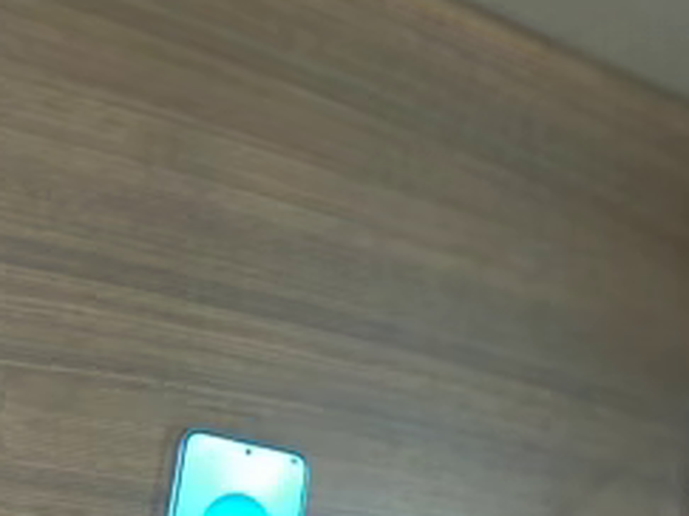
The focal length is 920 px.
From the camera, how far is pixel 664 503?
0.62 metres

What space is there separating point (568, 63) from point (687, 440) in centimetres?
26.4

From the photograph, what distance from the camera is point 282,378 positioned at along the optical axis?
0.48 meters

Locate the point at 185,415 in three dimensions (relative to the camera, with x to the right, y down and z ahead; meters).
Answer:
(-0.078, 0.077, 0.440)

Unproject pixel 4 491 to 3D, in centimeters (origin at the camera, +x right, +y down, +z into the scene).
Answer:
(-14.9, 10.2, 37.9)

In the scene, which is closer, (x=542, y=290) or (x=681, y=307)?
(x=542, y=290)

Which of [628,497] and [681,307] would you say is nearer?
[628,497]

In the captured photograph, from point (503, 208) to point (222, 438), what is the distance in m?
0.25

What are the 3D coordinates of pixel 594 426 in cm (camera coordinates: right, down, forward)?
(15.2, 10.6, 59.6)

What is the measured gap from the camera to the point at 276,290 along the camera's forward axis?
0.49m

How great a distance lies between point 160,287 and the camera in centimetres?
44.8

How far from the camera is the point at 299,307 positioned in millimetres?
493

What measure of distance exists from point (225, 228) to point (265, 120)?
0.227 feet

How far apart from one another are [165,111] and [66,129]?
5.7cm

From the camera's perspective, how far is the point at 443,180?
1.884 ft

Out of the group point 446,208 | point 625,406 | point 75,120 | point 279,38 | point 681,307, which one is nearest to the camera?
point 75,120

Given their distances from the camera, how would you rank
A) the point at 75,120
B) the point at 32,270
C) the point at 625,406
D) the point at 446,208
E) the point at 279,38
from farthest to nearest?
1. the point at 625,406
2. the point at 446,208
3. the point at 279,38
4. the point at 75,120
5. the point at 32,270

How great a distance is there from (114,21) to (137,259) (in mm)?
126

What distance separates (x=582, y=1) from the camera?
62.3 centimetres

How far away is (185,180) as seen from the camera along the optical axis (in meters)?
0.47

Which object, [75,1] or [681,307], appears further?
[681,307]

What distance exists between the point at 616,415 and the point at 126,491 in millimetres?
336

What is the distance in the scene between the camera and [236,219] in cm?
48.4
